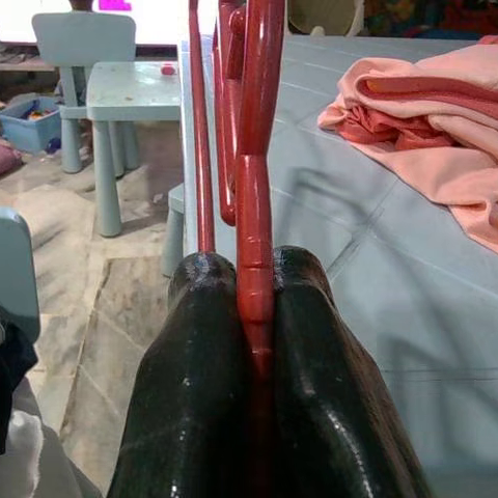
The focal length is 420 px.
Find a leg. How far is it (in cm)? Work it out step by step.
Location: (108, 208)
Edges: (104, 121), (109, 236)
Size in pixels = sqrt((109 - 104)**2 + (236 - 121)**2) = 115 px
Actual size ~ 37.1 cm
Depth = focal length * actual size / size in pixels = 420 * 37.1 / 115 = 135.5 cm
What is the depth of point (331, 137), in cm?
34.8
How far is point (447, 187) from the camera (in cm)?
26.6
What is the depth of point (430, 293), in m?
0.197
